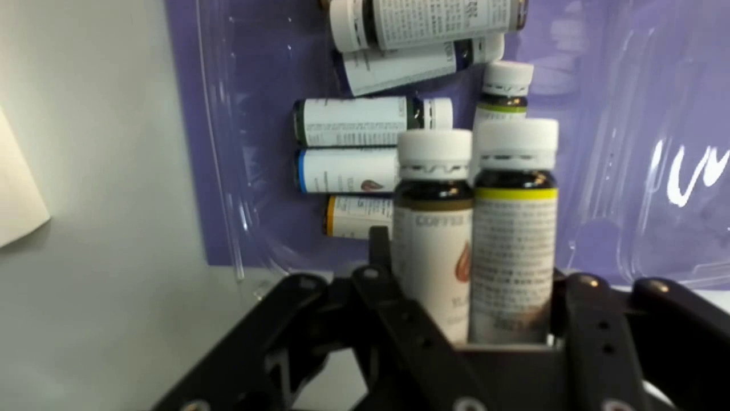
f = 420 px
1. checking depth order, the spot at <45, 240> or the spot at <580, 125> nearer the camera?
Looking at the spot at <45, 240> and the spot at <580, 125>, what sits nearer the lens is the spot at <580, 125>.
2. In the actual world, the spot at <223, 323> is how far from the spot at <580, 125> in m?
distance from the spot at <223, 323> to the spot at <580, 125> is roughly 0.259 m
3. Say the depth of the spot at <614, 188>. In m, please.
The spot at <614, 188> is at a depth of 0.235 m.
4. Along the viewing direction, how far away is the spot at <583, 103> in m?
The estimated depth of the spot at <583, 103> from the camera is 0.217 m.
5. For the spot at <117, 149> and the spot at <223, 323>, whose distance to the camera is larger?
Between the spot at <117, 149> and the spot at <223, 323>, the one lying at greater depth is the spot at <223, 323>.
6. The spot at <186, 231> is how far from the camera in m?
The depth at the spot at <186, 231> is 0.266 m.
